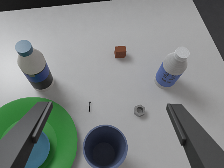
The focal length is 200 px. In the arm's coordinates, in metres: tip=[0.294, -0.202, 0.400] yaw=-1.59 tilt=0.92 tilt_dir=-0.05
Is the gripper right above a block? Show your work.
Block: pixel (120, 51)
Where the gripper would land if lowered straight down: (100, 160)
Error right in the picture ≈ 0.041 m
Error up in the picture ≈ 0.273 m
Picture right, in the arm's axes = (cos(yaw), sin(yaw)) = (cos(-1.59), sin(-1.59)) = (-0.019, -1.000)
Picture up, in the arm's axes = (-sin(yaw), cos(yaw)) = (1.000, -0.019)
Move = error right * picture right + error up * picture up = 0.041 * (-0.019, -1.000) + 0.273 * (1.000, -0.019) = (0.272, -0.046) m
Goal = tip + move = (0.294, -0.202) + (0.272, -0.046) = (0.566, -0.248) m
Distance to move = sqrt(0.272^2 + (-0.046)^2) = 0.276 m
Lined up (within 0.02 m)? 0.276 >= 0.02, so no
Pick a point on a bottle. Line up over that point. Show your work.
Bottle: pixel (34, 66)
Where the gripper would land if lowered straight down: (100, 160)
Error right in the picture ≈ -0.144 m
Error up in the picture ≈ 0.167 m
Picture right, in the arm's axes = (cos(yaw), sin(yaw)) = (cos(-1.59), sin(-1.59)) = (-0.019, -1.000)
Picture up, in the arm's axes = (-sin(yaw), cos(yaw)) = (1.000, -0.019)
Move = error right * picture right + error up * picture up = -0.144 * (-0.019, -1.000) + 0.167 * (1.000, -0.019) = (0.170, 0.141) m
Goal = tip + move = (0.294, -0.202) + (0.170, 0.141) = (0.464, -0.061) m
Distance to move = sqrt(0.170^2 + 0.141^2) = 0.221 m
Lined up before the move (within 0.02 m)? 0.221 >= 0.02, so no
